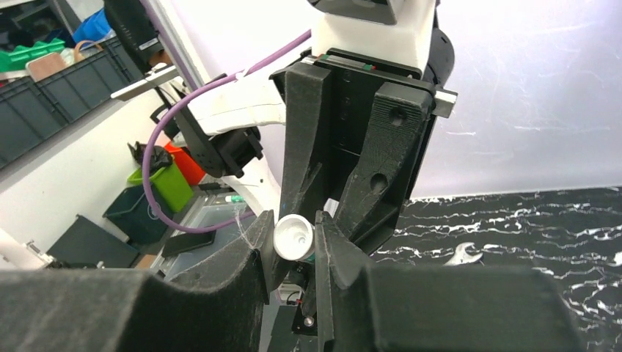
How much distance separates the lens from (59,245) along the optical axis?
1914 millimetres

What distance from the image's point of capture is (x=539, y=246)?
586mm

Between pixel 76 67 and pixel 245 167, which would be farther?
pixel 76 67

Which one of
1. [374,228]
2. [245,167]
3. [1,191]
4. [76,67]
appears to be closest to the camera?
[374,228]

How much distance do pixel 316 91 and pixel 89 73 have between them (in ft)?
8.997

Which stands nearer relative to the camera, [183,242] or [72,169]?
[183,242]

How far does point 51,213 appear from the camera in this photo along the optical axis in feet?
6.318

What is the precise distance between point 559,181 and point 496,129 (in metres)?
0.185

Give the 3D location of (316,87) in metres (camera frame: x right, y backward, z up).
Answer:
(0.002, -0.152, 0.044)

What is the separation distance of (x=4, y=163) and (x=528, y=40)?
7.902 ft

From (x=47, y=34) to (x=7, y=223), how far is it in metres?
1.373

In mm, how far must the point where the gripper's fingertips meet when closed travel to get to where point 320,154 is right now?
42

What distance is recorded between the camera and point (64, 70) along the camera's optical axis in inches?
82.72

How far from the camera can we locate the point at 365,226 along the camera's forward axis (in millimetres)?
176

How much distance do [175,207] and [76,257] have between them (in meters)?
0.669

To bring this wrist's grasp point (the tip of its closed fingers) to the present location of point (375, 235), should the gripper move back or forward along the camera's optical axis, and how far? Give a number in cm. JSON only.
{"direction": "forward", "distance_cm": 4.6}

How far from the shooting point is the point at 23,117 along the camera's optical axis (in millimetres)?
1859

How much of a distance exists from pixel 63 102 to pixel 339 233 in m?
2.620

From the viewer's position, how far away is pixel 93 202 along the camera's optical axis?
7.157 ft

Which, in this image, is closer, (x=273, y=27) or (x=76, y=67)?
(x=273, y=27)

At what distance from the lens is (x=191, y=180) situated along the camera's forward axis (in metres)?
2.496

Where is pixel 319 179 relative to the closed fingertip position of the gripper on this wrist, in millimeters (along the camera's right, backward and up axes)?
(12, -32, 18)

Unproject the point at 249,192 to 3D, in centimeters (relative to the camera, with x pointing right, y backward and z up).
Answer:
(-9.7, -49.3, -2.0)

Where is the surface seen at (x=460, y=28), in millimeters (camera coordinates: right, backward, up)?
(266, -564, 269)

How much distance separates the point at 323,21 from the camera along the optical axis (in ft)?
0.520

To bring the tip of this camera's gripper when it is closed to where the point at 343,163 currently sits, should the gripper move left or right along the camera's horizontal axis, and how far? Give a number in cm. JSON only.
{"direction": "right", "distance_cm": 2.7}

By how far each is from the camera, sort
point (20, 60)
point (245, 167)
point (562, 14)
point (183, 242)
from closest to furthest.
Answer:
point (245, 167) < point (562, 14) < point (183, 242) < point (20, 60)
